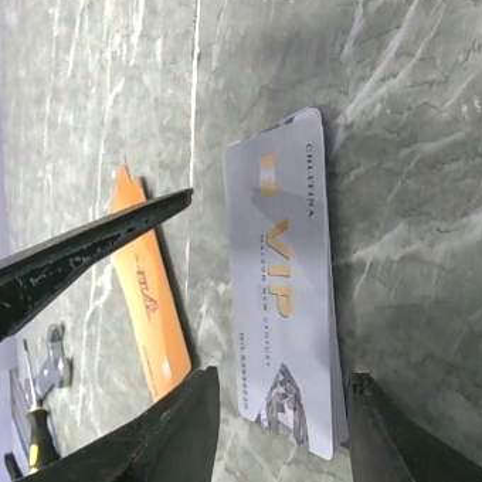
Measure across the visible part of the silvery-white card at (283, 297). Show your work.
Real span: about 8.8 cm
Opposite edges: (272, 129), (293, 440)
Apparent span = sqrt((293 - 272)^2 + (440 - 129)^2) = 312 px
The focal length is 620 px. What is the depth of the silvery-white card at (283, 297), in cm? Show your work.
Depth = focal length * real span / apparent span = 620 * 8.8 / 312 = 17.5 cm
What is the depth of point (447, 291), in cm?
12.6
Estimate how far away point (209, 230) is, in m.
0.221
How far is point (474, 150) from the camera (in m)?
0.116
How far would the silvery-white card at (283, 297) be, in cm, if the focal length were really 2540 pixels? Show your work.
Depth = focal length * real span / apparent span = 2540 * 8.8 / 312 = 71.6 cm
